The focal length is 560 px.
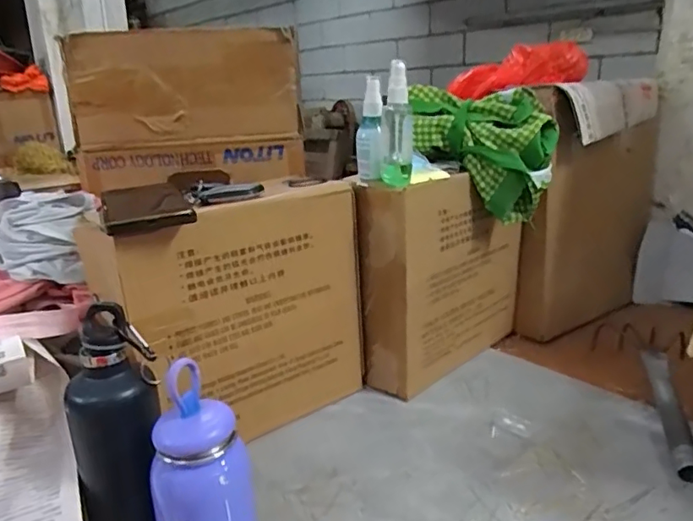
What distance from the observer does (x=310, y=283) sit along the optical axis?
0.656m

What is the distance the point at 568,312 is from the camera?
905 millimetres

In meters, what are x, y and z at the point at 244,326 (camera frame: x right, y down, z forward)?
(-0.112, 0.073, 0.613)

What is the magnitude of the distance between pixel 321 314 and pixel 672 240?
2.293ft

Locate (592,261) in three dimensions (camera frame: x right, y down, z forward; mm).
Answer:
(408, 2, 926)

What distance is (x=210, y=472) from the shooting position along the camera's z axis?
0.404 metres

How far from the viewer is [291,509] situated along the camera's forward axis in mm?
537

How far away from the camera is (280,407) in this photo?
668 mm

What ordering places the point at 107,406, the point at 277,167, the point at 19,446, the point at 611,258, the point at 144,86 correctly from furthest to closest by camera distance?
1. the point at 611,258
2. the point at 277,167
3. the point at 144,86
4. the point at 19,446
5. the point at 107,406

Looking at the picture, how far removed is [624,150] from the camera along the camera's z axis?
0.905 meters

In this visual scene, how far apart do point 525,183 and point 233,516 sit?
0.520m

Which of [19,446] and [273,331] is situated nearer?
[19,446]

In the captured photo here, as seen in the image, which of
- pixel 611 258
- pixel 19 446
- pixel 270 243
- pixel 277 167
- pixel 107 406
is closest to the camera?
pixel 107 406

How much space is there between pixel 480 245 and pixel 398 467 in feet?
1.085

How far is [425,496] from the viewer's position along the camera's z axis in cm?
54.8

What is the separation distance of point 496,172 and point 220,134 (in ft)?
1.290

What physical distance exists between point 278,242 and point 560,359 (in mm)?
514

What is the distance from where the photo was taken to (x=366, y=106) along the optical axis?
674 millimetres

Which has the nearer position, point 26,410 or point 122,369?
point 122,369

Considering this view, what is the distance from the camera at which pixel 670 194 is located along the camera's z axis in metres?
1.000

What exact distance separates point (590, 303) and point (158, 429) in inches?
29.90

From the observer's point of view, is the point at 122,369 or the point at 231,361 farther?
the point at 231,361

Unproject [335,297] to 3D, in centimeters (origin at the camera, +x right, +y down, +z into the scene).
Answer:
(-1.3, 4.5, 68.5)
